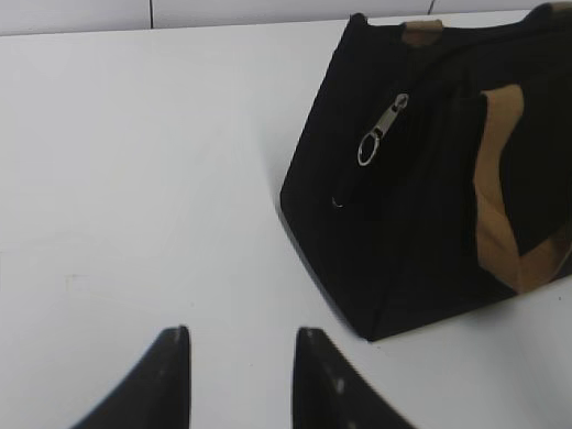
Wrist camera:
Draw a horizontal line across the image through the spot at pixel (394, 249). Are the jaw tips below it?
yes
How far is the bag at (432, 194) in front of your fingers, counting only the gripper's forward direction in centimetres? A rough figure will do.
19 cm
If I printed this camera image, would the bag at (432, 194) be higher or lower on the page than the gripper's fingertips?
higher
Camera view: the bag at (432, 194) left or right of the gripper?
right
